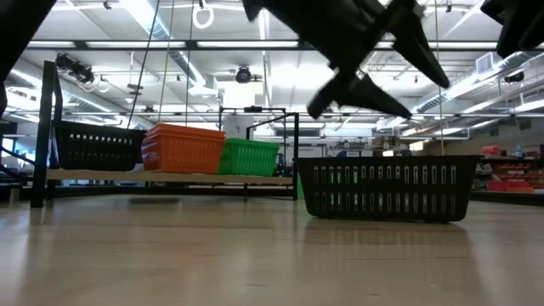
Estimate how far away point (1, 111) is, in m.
0.392
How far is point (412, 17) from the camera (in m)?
0.224
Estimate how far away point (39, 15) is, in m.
0.374
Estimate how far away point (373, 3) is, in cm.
28.3
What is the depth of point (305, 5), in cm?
26.6
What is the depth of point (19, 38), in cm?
37.2
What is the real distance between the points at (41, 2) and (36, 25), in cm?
3.2
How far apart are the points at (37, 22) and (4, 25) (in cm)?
3.7
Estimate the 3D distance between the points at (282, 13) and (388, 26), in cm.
10.4
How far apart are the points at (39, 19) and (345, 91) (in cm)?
41.9
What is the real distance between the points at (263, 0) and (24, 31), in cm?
33.2
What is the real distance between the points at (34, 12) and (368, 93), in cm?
44.2
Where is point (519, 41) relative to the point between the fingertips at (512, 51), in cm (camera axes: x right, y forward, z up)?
2.0, 1.3, 1.6
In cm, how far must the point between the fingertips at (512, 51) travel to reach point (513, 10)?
5.9
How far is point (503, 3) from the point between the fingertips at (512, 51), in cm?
8.0
